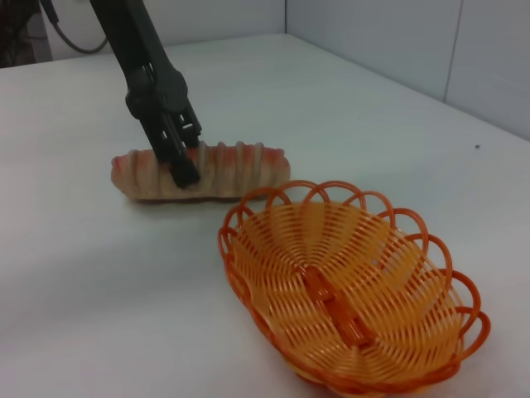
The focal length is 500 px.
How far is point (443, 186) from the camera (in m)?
0.438
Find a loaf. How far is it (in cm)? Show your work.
Pixel: (241, 166)
Edge pixels: (111, 175), (289, 167)
Size in the image = sqrt((289 - 111)^2 + (175 - 167)^2) = 178 px
True size ≈ 14.4 cm
Distance = focal length * true size / size in the image = 500 * 14.4 / 178 = 40.4 cm
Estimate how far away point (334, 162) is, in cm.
48.2
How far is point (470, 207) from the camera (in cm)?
40.9
